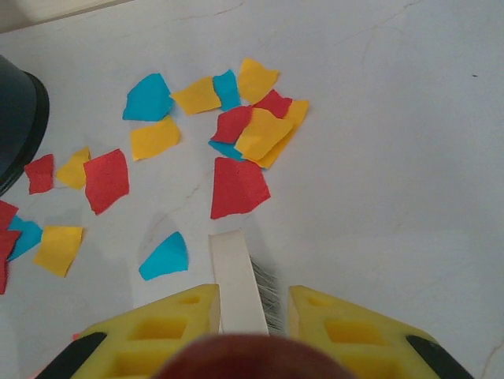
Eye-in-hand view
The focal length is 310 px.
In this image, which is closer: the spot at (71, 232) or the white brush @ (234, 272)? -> The white brush @ (234, 272) is the nearer one.
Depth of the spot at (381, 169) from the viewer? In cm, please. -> 26.0 centimeters or so.
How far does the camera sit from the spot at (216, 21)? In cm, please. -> It's roughly 38.2 centimeters from the lens.
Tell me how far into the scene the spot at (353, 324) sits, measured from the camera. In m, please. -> Looks like 0.072 meters.
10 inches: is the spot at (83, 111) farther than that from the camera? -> yes
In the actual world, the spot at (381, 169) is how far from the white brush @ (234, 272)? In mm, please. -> approx 163 millimeters
